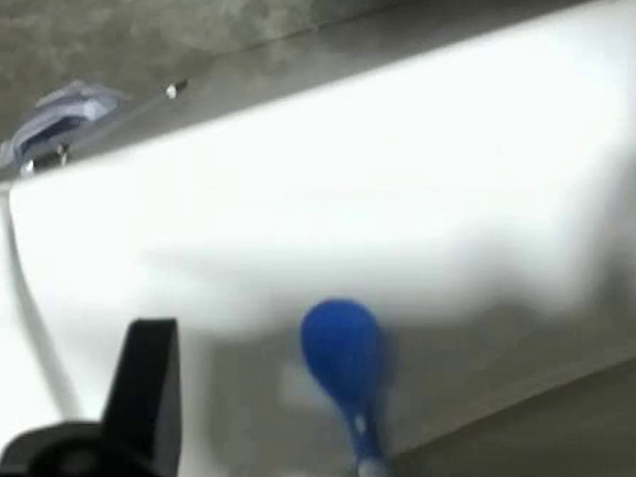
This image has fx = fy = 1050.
Looking at this photo, what's the depth of point <230, 380>? In inches, please. Format: JSON
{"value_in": 13.4}
Distance between point <53, 10> and point <129, 274> please
In inches, please. Format: JSON
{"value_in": 36.3}
Of point <53, 10> and point <432, 194>, which is a longer way from the camera? Format: JSON
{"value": "point <53, 10>"}
how about point <87, 382>, is it farther than 20 inches from the camera
Format: JSON
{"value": false}
depth from camera for point <129, 274>
In inches, please. Format: JSON
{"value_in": 13.8}
Need depth of point <179, 233> from the camera. In inches, please. Format: JSON
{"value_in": 13.7}
Camera-to-point <206, 319> range? In inches, please. Format: JSON
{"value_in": 13.5}
